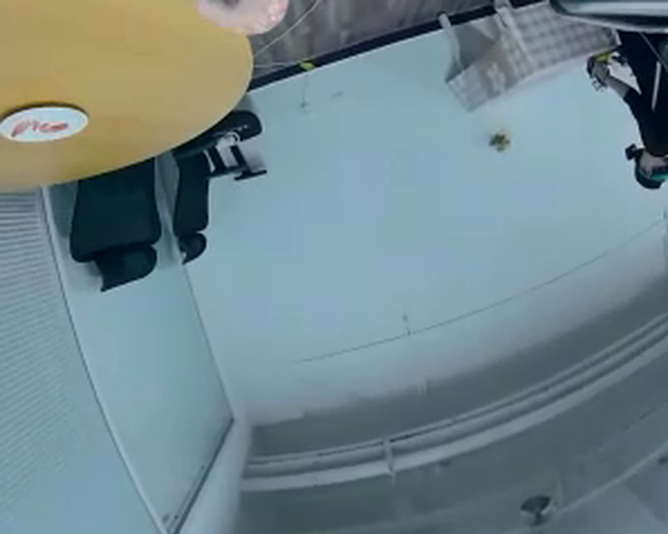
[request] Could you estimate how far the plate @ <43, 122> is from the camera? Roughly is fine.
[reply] ~0.4 m
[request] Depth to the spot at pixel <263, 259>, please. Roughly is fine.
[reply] ~2.4 m
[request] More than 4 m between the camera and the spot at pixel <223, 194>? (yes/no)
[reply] no
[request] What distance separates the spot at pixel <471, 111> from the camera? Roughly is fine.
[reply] ~2.2 m
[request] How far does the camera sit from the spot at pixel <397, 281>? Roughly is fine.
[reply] ~2.5 m
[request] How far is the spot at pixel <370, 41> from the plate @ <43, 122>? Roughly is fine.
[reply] ~2.3 m
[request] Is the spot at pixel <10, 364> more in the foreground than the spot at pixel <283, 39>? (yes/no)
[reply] yes
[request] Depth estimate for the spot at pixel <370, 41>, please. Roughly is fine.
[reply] ~2.1 m
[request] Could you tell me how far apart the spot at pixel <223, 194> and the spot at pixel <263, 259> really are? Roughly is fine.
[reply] ~0.5 m
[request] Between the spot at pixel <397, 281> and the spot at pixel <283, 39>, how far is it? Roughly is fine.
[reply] ~1.8 m
